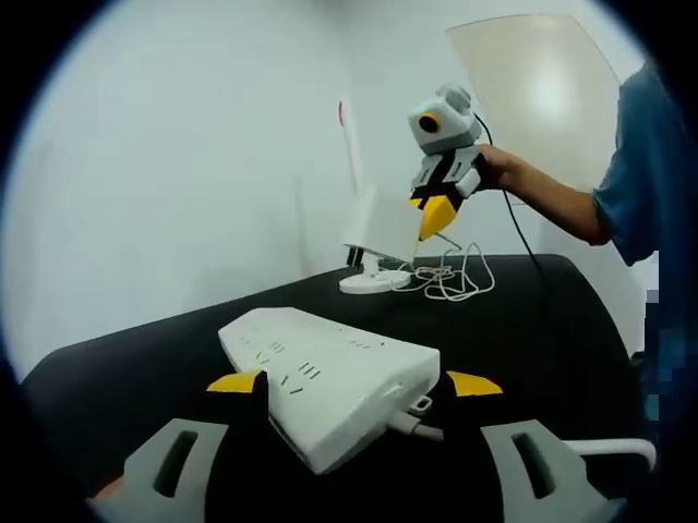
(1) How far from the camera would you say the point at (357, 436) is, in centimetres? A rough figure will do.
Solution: About 9 centimetres.
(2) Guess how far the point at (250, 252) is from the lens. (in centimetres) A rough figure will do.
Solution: It's about 57 centimetres away.
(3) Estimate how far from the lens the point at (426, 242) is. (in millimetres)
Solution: Estimated at 798 millimetres.
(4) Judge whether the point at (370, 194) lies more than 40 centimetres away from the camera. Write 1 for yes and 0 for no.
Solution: 0
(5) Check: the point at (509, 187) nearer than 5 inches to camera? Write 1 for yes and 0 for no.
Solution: 0
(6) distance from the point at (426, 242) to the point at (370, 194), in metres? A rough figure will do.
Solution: Just about 0.67 metres.
